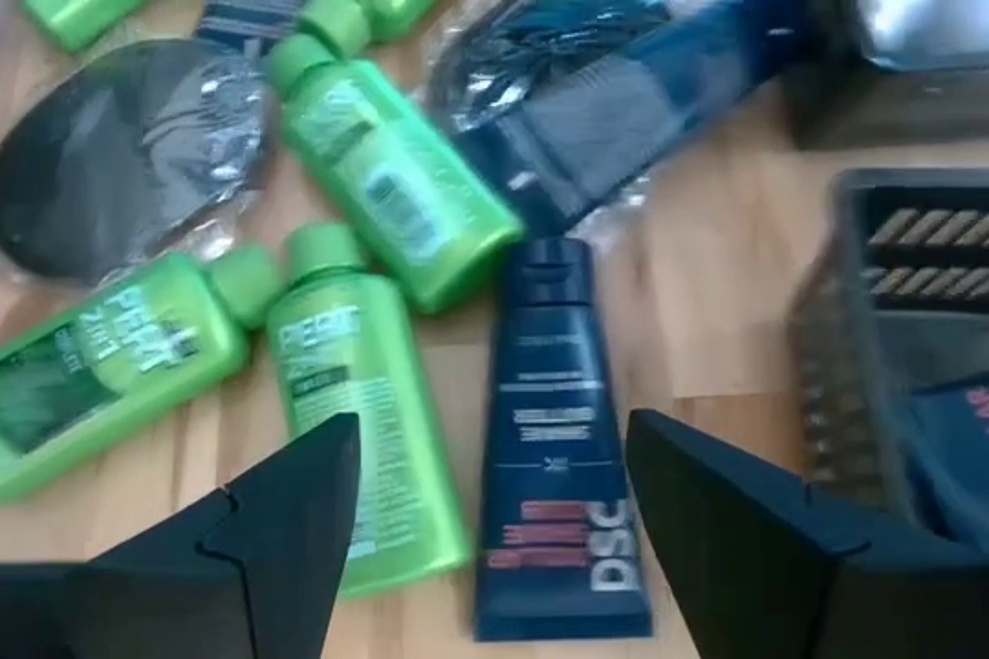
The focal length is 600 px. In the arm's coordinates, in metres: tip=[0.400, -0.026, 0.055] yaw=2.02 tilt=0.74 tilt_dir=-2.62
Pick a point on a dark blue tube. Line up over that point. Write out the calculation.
Dark blue tube: at (555, 431)
Going straight down, the gripper lands at: (500, 470)
Gap right in the picture: about 0.014 m
Gap up in the picture: about 0.009 m
Picture right, in the arm's axes = (cos(yaw), sin(yaw)) = (cos(2.02), sin(2.02)) = (-0.434, 0.901)
Picture up, in the arm's axes = (-sin(yaw), cos(yaw)) = (-0.901, -0.434)
Move = gap right * picture right + gap up * picture up = 0.014 * (-0.434, 0.901) + 0.009 * (-0.901, -0.434) = (-0.014, 0.009) m
New position = tip + move = (0.400, -0.026) + (-0.014, 0.009) = (0.386, -0.017) m
Length of the move = sqrt((-0.014)^2 + 0.009^2) = 0.017 m
Lined up before moving (within 0.02 m)? 0.017 < 0.02, so yes
